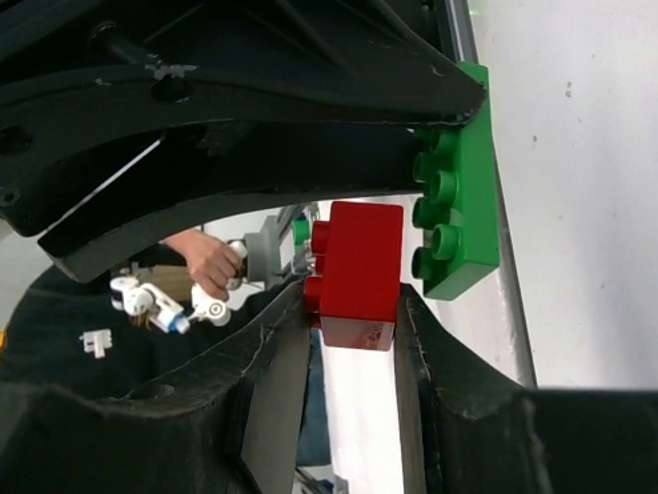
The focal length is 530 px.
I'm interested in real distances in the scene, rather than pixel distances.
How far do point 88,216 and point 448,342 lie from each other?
11.3cm

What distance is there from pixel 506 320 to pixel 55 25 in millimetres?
324

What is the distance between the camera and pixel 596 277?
0.280 metres

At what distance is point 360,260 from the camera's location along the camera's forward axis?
0.136m

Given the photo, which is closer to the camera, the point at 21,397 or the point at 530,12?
the point at 21,397

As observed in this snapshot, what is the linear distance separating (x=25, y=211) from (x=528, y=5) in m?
0.310

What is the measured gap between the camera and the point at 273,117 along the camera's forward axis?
0.422 ft

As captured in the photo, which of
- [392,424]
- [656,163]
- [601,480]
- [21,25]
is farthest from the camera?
[392,424]

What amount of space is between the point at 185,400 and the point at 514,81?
0.333 m

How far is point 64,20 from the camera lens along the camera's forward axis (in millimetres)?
109

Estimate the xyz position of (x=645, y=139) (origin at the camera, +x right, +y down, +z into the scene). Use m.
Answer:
(0.155, -0.053, 0.241)

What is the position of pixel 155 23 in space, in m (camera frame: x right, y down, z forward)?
(-0.042, -0.054, 0.127)

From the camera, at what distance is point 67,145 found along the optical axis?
11.6cm

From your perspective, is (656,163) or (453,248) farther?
(656,163)

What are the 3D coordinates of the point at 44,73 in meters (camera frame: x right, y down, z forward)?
(-0.059, -0.036, 0.112)

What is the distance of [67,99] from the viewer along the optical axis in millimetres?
107

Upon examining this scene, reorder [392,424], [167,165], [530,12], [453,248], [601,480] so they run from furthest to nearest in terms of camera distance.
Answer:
1. [392,424]
2. [530,12]
3. [167,165]
4. [453,248]
5. [601,480]

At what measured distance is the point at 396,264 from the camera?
13.5cm

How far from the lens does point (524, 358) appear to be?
1.144 feet

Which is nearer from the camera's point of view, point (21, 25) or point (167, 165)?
point (21, 25)

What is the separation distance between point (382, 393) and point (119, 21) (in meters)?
0.573

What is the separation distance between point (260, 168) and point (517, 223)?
0.237 metres

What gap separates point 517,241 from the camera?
34.9cm
